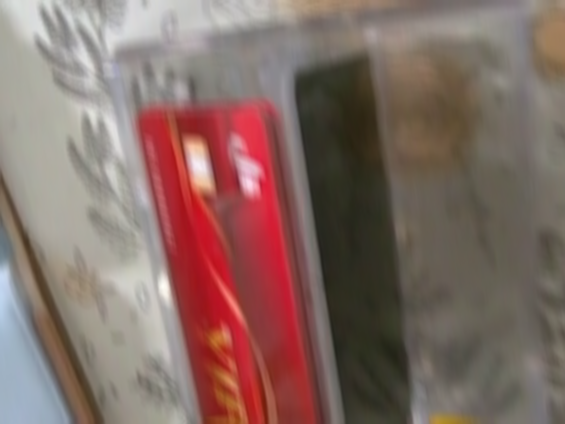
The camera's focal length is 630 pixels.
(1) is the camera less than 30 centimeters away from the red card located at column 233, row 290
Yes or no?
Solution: yes
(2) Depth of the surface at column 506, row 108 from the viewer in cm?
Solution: 14.8 centimeters
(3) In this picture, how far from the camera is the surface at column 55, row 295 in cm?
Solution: 17.5 centimeters
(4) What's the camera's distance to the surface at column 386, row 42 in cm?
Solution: 14.7 centimeters
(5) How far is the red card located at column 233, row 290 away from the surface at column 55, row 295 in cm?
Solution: 6.8 centimeters
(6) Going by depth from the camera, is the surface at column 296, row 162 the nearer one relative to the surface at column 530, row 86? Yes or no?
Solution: yes
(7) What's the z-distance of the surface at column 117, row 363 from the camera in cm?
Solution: 17.8 centimeters
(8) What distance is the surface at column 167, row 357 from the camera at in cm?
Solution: 17.6 centimeters
